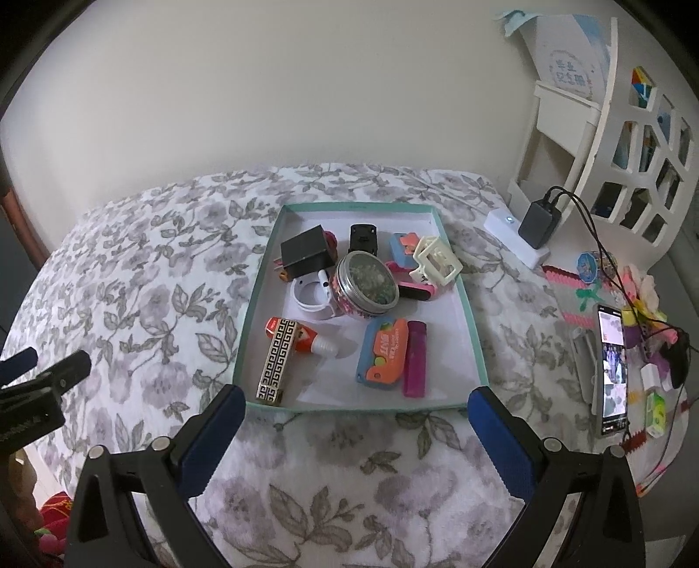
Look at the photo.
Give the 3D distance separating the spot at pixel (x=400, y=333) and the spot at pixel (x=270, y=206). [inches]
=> 12.7 in
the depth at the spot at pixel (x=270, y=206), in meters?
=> 0.422 m
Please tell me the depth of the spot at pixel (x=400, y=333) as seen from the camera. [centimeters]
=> 25.1 cm
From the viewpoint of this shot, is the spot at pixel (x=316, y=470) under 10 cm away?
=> no
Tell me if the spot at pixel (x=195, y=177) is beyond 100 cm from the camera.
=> no
